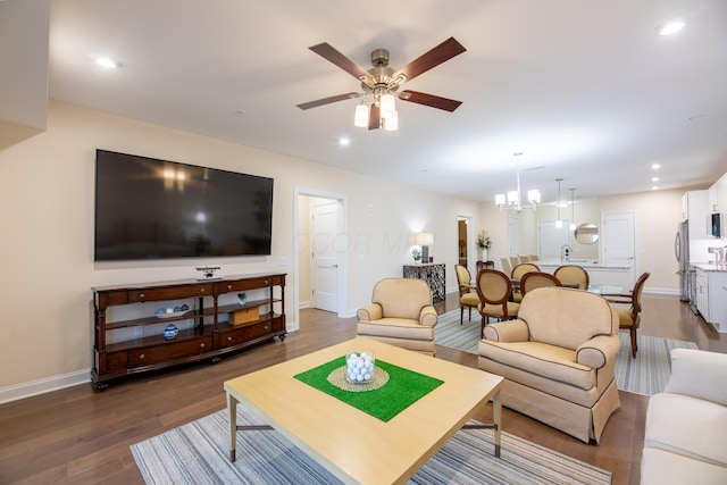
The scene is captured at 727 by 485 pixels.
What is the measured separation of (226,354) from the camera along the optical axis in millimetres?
3785

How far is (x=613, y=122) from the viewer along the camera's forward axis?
3.48m

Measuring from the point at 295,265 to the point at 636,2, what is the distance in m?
4.44

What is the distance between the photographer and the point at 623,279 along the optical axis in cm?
721

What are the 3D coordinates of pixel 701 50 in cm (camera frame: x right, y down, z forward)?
(241, -137, 220)

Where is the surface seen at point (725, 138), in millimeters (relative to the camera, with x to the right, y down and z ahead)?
(4680, -1352, 4000)

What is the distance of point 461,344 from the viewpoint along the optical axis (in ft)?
13.5

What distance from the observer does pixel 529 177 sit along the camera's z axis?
20.7ft

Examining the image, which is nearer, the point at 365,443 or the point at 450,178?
the point at 365,443

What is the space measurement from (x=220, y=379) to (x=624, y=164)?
22.5ft

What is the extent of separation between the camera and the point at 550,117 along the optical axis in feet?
11.0

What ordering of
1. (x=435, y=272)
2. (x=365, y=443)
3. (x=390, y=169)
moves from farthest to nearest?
(x=435, y=272), (x=390, y=169), (x=365, y=443)

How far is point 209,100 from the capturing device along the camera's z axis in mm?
2955

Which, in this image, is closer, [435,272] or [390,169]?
[390,169]

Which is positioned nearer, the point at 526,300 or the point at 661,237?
the point at 526,300

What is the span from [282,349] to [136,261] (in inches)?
77.5

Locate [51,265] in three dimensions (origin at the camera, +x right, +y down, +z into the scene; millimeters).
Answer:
(-2968, 216, 2943)

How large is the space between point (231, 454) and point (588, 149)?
18.1ft

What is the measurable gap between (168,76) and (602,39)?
3.24 m

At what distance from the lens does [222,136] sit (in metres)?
3.96

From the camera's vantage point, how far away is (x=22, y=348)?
9.17 feet

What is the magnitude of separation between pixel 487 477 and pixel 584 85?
312 cm

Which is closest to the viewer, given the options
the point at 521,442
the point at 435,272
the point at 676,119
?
the point at 521,442
